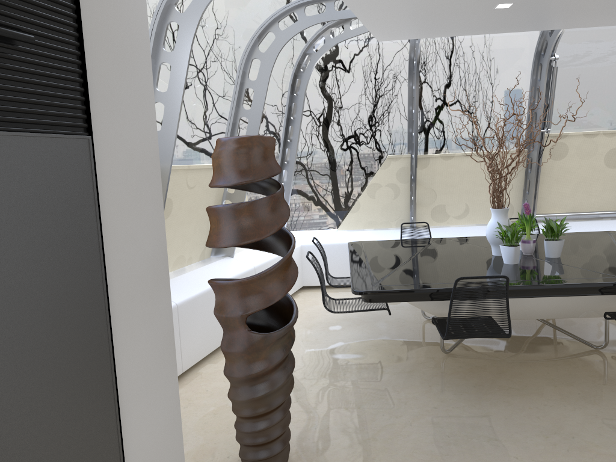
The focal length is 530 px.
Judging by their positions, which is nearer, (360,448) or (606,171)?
(360,448)

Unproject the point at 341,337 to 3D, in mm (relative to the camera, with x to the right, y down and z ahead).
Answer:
(323, 1028, 5166)

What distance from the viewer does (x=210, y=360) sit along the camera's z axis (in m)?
4.73

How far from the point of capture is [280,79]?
6.43 m

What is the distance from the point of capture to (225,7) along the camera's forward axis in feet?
14.9

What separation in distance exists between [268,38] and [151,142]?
3706mm

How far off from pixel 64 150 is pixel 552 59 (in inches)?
243

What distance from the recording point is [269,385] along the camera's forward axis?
9.25 feet

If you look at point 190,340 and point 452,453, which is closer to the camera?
point 452,453

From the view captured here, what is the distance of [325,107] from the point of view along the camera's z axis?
6.98 m

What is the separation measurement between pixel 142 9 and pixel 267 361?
177cm

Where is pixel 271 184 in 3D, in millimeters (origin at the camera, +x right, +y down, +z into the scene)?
(-204, -261, 2990)

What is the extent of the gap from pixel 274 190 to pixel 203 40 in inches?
88.6

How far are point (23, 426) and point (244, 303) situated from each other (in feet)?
4.12

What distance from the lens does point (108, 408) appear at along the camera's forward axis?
1.95 m

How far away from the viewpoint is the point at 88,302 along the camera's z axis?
6.10ft

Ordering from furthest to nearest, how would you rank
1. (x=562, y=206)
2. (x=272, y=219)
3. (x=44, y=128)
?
(x=562, y=206), (x=272, y=219), (x=44, y=128)

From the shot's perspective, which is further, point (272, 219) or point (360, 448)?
point (360, 448)

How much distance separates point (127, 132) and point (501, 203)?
144 inches

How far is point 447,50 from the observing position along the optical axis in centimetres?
654

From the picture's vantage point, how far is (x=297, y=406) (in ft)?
12.2

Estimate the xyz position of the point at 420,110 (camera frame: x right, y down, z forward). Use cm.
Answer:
(147, -157, 694)

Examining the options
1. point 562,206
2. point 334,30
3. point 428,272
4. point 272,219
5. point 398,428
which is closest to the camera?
point 272,219
